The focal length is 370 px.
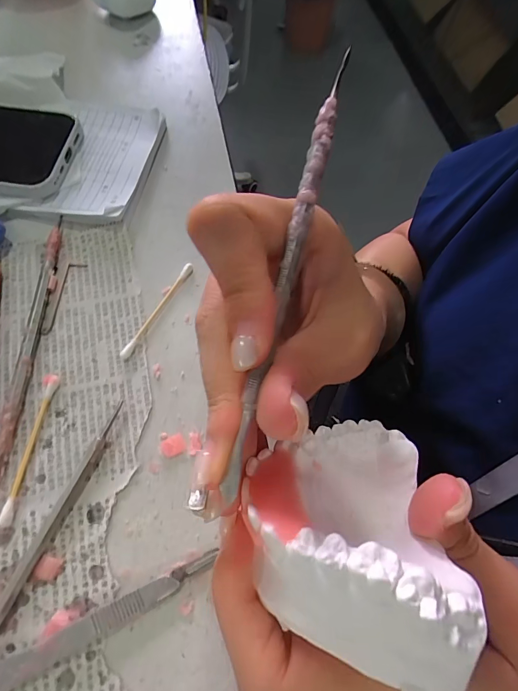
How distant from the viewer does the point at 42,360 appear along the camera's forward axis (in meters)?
0.209

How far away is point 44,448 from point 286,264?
159 millimetres

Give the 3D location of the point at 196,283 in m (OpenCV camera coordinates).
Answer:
(-0.039, -0.039, 0.235)

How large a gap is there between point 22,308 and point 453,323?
272 millimetres

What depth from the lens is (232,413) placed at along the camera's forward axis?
11.1 centimetres

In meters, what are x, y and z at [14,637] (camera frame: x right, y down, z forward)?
(-0.104, 0.124, 0.158)

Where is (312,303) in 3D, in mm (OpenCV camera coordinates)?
(20, -15, 138)

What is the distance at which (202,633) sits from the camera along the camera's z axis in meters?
0.161

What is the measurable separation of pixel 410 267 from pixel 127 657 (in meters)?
0.311

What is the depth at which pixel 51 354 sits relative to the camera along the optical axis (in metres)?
0.211

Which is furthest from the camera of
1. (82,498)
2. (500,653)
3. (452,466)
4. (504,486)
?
(452,466)

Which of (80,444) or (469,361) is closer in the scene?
(80,444)

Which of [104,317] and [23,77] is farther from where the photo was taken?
[23,77]

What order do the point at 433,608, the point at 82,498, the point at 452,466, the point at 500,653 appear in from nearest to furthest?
1. the point at 433,608
2. the point at 500,653
3. the point at 82,498
4. the point at 452,466

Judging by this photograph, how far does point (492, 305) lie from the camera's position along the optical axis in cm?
23.2

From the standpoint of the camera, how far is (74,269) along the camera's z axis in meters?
0.233

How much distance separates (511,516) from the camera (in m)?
0.199

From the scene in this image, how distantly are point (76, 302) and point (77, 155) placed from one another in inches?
4.56

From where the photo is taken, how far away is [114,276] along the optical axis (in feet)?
0.762

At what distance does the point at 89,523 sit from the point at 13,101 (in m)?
0.293

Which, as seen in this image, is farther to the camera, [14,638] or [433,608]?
[14,638]

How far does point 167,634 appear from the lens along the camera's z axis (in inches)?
6.33

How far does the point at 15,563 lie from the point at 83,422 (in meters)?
0.067
